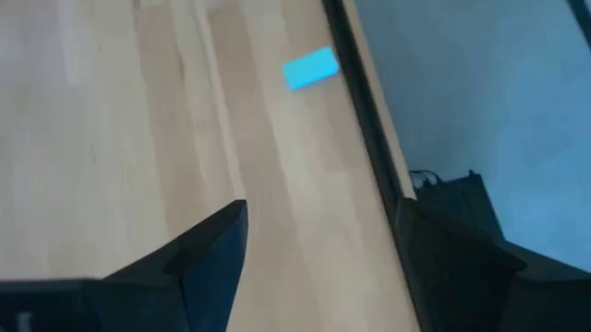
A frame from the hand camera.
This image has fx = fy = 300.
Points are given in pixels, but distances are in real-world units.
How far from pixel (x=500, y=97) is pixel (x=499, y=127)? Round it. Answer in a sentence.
Measured point to point, pixel (x=499, y=127) and pixel (x=500, y=97) are 12 centimeters apart.

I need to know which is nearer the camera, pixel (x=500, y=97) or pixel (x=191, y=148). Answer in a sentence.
Between pixel (x=500, y=97) and pixel (x=191, y=148), the lens is nearest to pixel (x=191, y=148).

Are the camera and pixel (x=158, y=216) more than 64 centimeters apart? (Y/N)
N.

